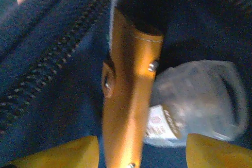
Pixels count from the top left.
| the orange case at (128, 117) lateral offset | Left: 0.8 cm |
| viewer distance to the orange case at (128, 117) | 11.8 cm |
